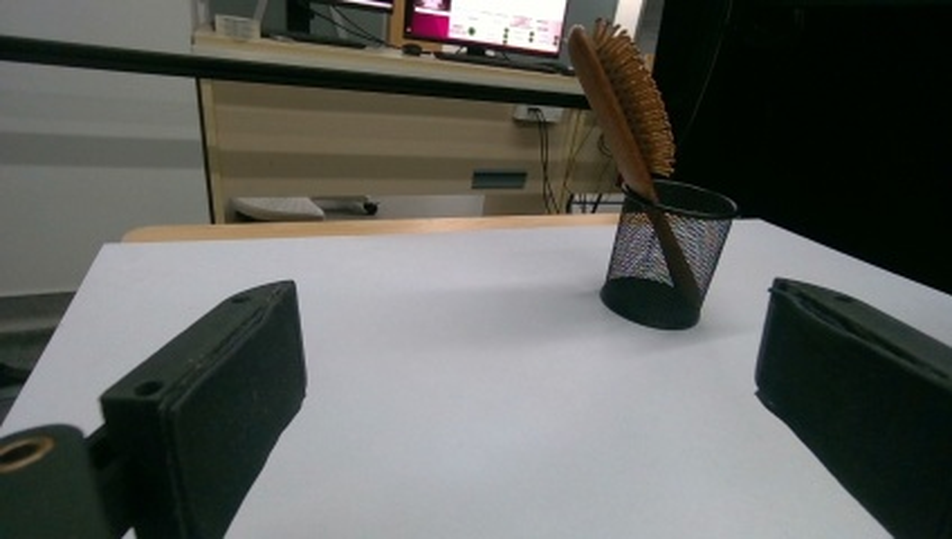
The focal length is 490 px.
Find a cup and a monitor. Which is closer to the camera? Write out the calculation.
Cup: pixel (672, 230), depth ≈ 35.2 cm
Monitor: pixel (504, 28), depth ≈ 181.4 cm
Depths: 35.2 < 181.4
Closer: cup
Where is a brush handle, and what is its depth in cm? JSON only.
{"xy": [596, 84], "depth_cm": 32.3}
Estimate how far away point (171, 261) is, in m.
0.382
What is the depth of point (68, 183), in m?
1.187
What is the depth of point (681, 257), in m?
0.361
